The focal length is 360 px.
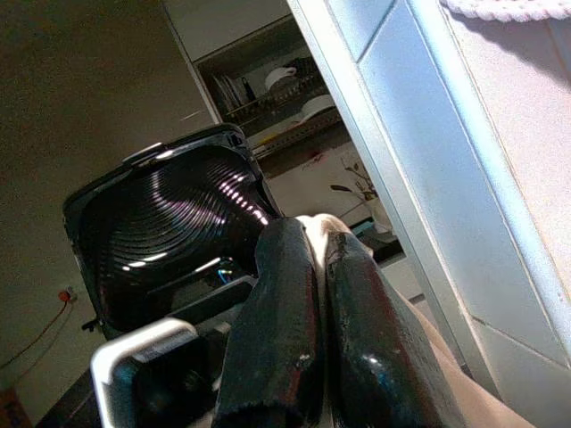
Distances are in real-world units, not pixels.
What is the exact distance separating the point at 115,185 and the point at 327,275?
78.7 centimetres

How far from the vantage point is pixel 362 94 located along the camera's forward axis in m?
0.343

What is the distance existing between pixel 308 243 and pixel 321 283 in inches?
0.49

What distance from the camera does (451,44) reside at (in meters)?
0.193

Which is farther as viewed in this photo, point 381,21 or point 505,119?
point 381,21

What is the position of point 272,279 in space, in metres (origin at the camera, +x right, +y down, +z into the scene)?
(-0.003, 0.013, 0.068)

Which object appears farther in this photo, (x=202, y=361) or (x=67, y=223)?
(x=67, y=223)

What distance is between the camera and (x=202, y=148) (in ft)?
2.544

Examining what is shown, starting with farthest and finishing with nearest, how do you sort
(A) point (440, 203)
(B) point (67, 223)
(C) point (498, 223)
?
(B) point (67, 223) → (A) point (440, 203) → (C) point (498, 223)

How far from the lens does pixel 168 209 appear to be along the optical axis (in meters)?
0.767

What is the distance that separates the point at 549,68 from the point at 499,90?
30mm

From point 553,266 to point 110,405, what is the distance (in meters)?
0.231

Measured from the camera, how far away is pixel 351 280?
0.068 meters

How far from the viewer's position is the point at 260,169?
0.797 meters

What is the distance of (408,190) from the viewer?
0.354 metres

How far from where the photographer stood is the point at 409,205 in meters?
0.365

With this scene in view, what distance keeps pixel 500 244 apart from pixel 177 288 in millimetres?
670

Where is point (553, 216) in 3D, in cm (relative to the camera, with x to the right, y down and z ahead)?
(14.7, 0.4, 19.8)

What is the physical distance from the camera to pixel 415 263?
41.1 centimetres

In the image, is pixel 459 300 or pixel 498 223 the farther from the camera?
pixel 459 300

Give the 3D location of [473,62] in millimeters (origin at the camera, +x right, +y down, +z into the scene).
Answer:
(100, -79, 192)

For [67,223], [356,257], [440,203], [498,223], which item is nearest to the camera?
[356,257]

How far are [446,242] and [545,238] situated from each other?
5.57 inches
